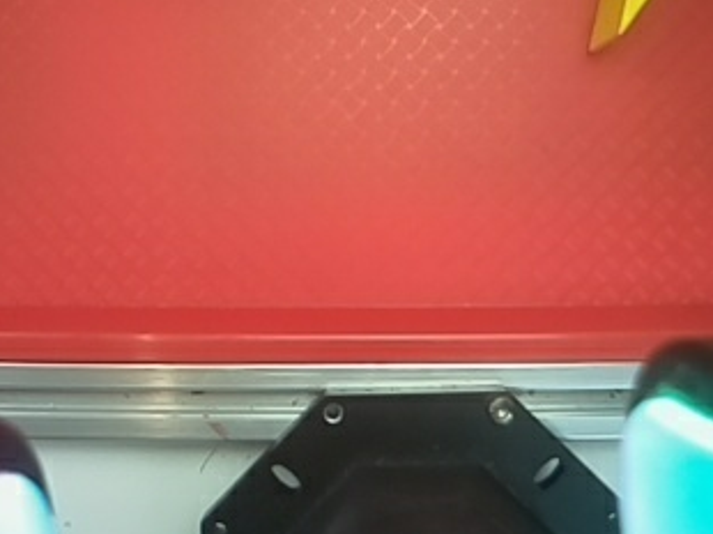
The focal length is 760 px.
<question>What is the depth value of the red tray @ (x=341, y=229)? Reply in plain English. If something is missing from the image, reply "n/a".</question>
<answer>About 0.290 m from the camera.</answer>
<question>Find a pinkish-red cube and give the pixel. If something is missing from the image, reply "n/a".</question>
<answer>n/a</answer>
